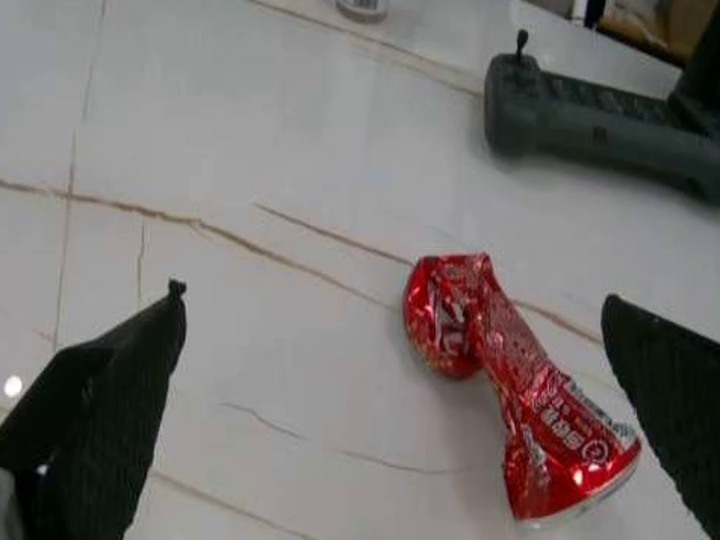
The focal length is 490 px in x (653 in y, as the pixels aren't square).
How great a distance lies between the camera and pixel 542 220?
36.0cm

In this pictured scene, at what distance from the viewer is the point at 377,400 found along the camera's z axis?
249mm

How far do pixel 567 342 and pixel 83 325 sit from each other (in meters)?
0.271

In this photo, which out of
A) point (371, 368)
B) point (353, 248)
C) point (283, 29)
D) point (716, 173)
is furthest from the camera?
point (283, 29)

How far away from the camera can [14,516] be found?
0.062 m

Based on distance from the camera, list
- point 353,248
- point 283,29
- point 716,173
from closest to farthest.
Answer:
point 353,248 → point 716,173 → point 283,29

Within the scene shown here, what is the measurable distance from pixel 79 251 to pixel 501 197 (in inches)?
11.15

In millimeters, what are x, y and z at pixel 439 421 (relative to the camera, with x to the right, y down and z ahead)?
(41, 58, 248)

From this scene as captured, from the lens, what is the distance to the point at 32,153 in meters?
0.311

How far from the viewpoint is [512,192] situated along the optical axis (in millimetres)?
374

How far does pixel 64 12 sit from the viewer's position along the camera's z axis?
0.417 metres

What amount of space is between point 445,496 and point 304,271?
0.414 ft

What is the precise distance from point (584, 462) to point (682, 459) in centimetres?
10.8

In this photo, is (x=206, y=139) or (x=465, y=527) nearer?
(x=465, y=527)

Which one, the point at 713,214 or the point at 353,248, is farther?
the point at 713,214

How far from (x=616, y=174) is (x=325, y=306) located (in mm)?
276

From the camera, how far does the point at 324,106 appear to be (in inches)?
15.70

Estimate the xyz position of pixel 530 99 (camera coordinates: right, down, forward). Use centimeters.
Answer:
(13.0, -9.8, 38.2)

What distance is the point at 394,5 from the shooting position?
539mm

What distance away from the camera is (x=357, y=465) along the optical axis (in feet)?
0.743

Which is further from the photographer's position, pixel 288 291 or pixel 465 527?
pixel 288 291

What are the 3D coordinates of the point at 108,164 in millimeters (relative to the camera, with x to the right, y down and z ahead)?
(-165, -52, 317)

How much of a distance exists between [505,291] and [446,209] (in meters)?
0.064
